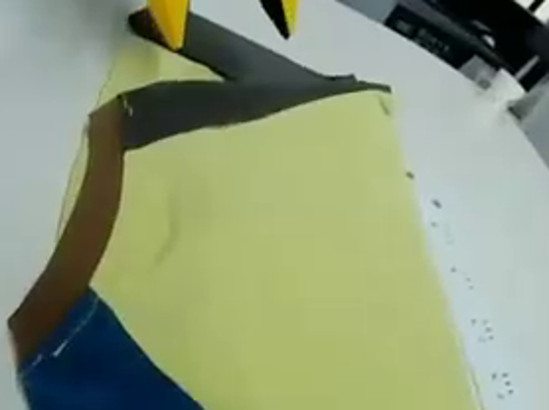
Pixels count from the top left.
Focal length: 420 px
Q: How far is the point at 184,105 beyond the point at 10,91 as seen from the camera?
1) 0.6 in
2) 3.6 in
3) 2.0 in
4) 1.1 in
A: 3) 2.0 in
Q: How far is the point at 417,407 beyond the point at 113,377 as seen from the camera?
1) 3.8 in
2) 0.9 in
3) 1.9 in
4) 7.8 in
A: 3) 1.9 in
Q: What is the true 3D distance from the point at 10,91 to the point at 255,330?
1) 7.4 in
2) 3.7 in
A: 1) 7.4 in
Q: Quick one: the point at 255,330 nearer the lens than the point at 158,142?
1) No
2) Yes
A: 2) Yes
